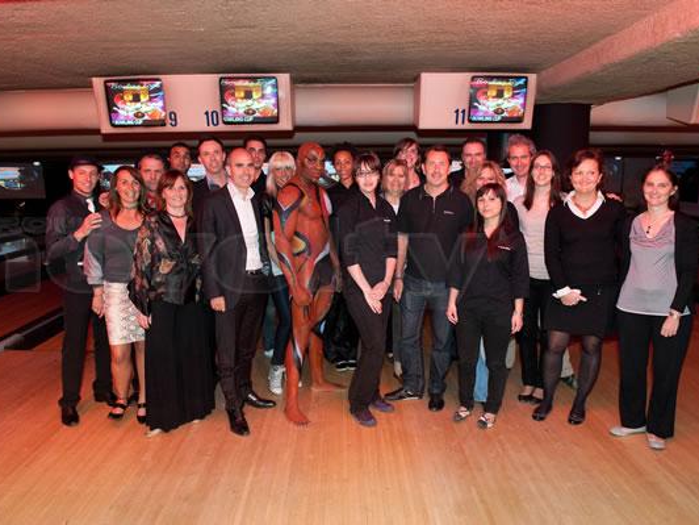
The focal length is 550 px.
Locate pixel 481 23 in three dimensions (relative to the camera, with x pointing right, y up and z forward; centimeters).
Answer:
(65, 118, 268)

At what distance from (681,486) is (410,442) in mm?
1143

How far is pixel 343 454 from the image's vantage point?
2512mm

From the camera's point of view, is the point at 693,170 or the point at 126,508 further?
the point at 693,170

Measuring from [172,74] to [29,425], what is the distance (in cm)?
262

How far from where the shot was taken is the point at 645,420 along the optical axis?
267 centimetres

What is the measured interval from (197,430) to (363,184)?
4.85ft

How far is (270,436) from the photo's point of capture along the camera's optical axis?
269 cm

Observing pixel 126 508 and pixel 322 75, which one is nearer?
pixel 126 508

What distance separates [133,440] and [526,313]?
211 centimetres

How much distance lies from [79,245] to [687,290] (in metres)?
2.84

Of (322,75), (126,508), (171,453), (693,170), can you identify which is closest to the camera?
(126,508)

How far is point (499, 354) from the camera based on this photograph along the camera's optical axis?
2698mm

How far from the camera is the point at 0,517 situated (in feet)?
6.93

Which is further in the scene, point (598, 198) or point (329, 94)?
point (329, 94)

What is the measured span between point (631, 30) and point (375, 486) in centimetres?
253

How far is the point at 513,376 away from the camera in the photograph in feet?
11.3

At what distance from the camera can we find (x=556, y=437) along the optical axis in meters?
2.65

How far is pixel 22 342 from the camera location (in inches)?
170

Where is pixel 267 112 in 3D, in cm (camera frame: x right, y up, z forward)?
(-62, 114, 416)

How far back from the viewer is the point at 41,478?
2370mm

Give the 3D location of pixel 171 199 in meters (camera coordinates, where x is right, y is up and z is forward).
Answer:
(-0.82, 0.29, 2.54)

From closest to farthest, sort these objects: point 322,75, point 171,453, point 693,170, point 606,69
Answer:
point 171,453, point 606,69, point 322,75, point 693,170
